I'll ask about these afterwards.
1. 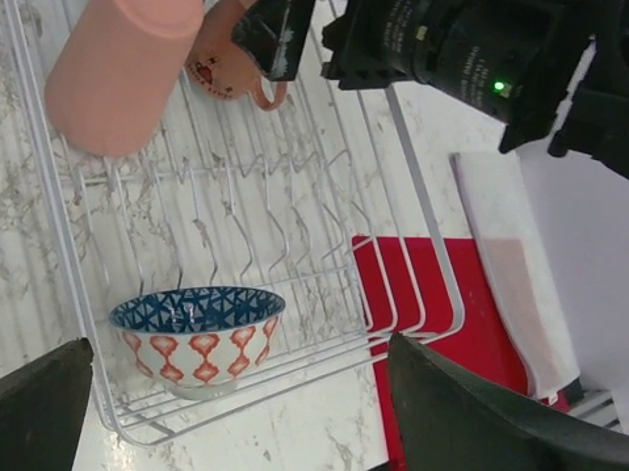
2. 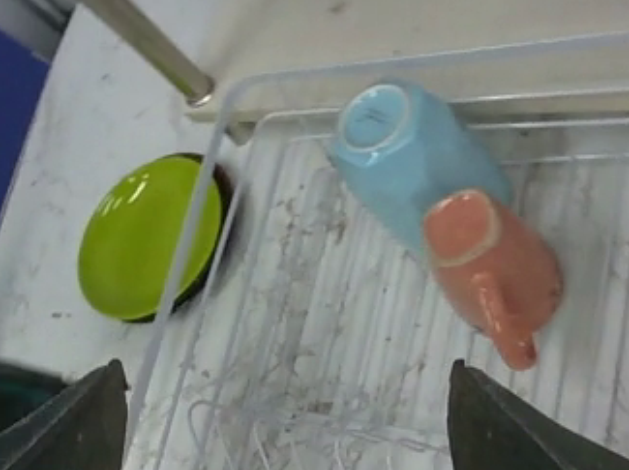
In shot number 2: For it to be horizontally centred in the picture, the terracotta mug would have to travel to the left.
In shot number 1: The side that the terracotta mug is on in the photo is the left.
